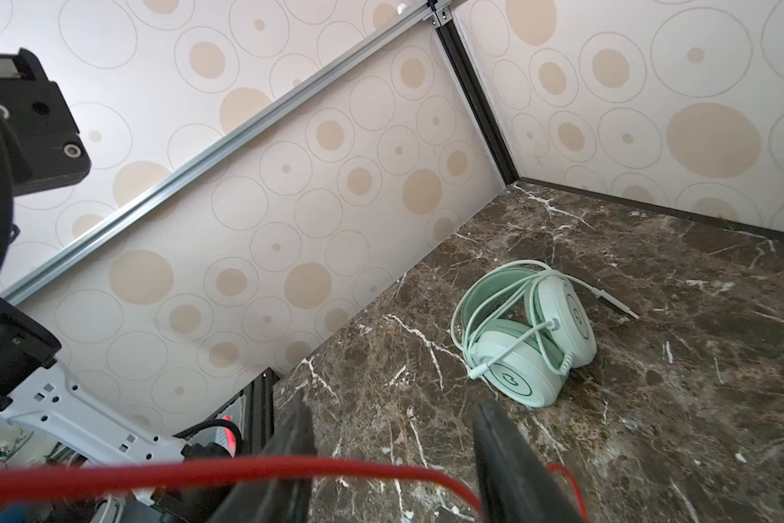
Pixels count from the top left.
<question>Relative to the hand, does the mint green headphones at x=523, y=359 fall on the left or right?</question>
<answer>right</answer>
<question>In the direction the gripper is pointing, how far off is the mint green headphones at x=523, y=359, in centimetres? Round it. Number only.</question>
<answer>20</answer>
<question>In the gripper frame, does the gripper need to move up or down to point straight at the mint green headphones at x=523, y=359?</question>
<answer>down</answer>
